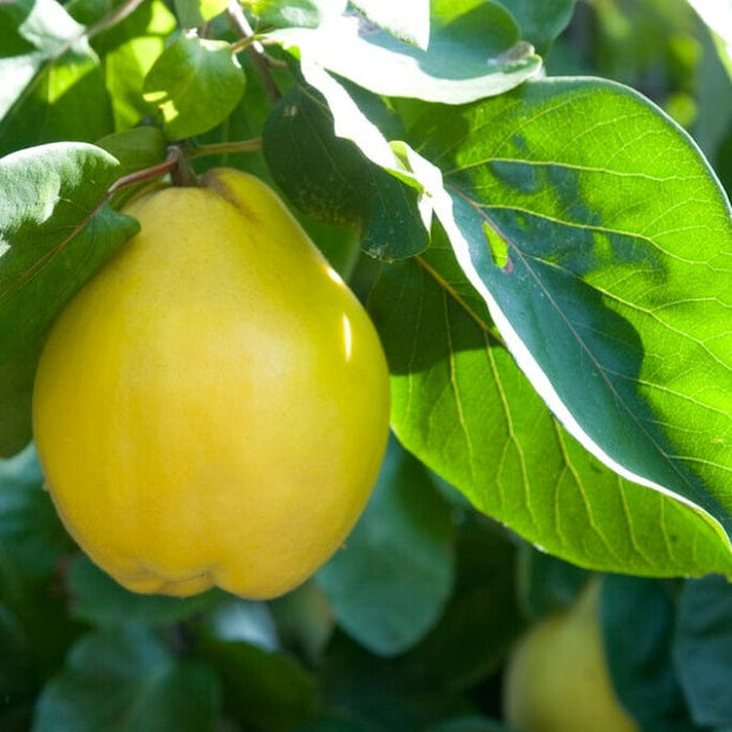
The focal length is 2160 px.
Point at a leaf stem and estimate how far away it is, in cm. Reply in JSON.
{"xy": [226, 148], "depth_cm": 45.6}
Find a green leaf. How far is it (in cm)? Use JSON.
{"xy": [394, 561], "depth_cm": 66.5}
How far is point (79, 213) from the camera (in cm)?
40.9
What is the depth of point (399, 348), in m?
0.467
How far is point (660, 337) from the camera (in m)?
0.418
